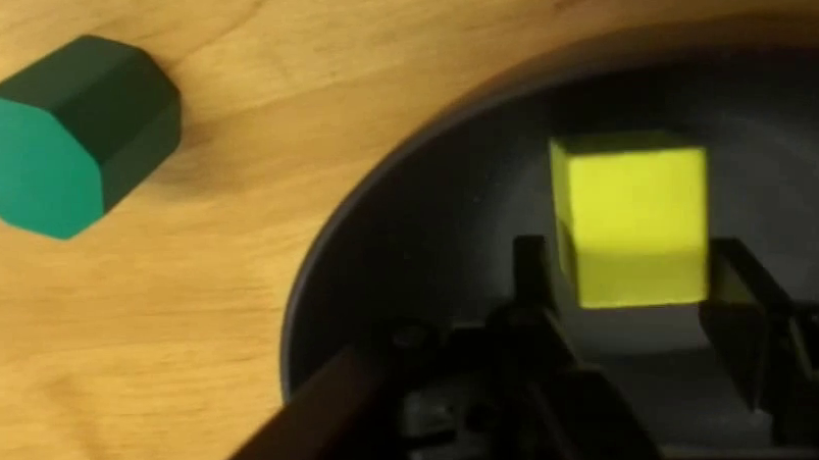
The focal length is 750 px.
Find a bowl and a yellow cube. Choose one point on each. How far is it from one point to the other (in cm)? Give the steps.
Bowl: pixel (785, 194), depth ≈ 19.1 cm
Yellow cube: pixel (641, 224), depth ≈ 15.5 cm
Offset across the image ≈ 4.5 cm
Depth offset = 19.1 − 15.5 = 3.6 cm
Total distance = √(offset across the image² + depth offset²) = √(4.5² + 3.6²) = 5.8 cm
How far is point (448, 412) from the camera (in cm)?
11.7
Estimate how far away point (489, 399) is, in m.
0.118
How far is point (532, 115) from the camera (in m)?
0.178
